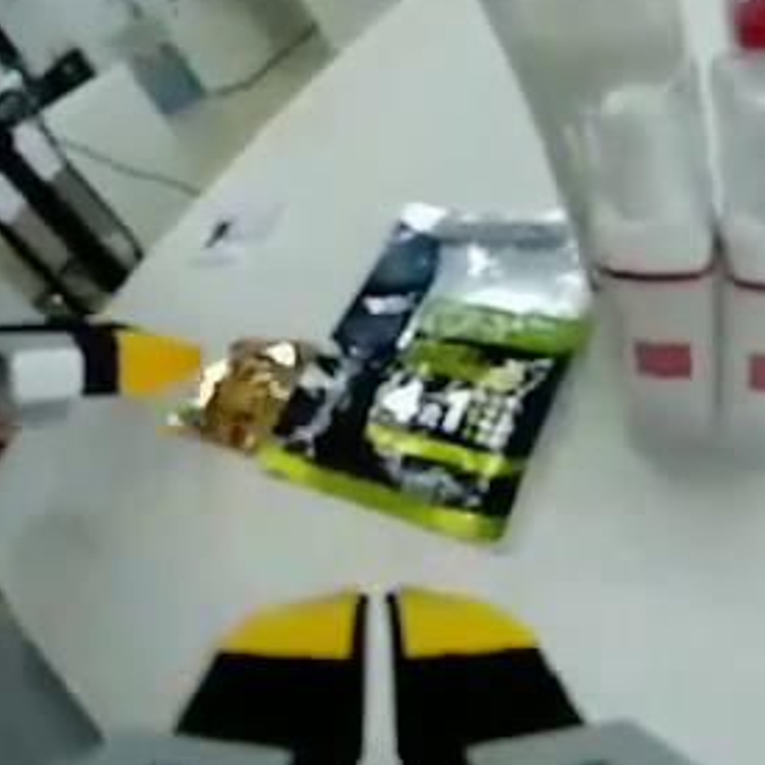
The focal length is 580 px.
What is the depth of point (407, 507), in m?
0.199
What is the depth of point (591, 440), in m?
0.186
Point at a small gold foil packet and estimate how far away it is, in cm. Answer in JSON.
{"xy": [246, 390], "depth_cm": 28.0}
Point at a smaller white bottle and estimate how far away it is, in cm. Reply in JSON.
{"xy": [646, 129], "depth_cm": 10.0}
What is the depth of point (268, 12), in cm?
318.2
